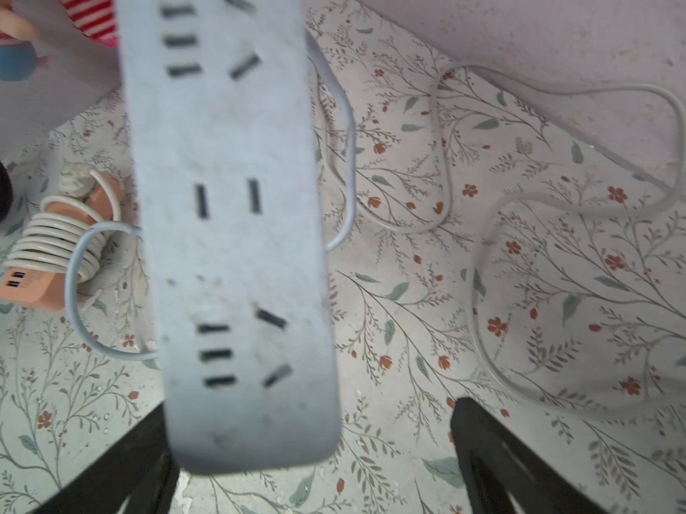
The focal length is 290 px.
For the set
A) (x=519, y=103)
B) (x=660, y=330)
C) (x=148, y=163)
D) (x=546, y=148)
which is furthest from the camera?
(x=519, y=103)

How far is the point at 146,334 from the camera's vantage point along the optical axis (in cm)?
30.1

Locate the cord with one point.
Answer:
(579, 213)

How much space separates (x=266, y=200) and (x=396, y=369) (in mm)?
252

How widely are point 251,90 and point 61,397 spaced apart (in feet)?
1.29

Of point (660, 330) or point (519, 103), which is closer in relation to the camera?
point (660, 330)

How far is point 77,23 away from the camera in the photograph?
0.37 m

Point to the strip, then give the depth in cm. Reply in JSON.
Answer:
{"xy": [241, 249], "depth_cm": 6.5}

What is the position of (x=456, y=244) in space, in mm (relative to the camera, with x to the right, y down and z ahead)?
(121, -13, 322)

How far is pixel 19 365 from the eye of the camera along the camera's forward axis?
29.4cm

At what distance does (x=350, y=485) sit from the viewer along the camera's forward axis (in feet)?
0.82

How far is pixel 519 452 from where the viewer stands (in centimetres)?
7.4

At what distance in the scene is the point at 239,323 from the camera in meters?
0.07

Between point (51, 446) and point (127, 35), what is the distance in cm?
38.8

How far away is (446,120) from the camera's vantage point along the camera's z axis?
1.259 ft

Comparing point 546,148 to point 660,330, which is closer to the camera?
point 660,330

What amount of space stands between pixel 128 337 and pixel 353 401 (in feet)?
0.82

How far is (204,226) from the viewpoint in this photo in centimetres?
6.4

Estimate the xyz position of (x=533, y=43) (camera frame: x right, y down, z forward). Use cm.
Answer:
(23.3, -24.7, 37.1)
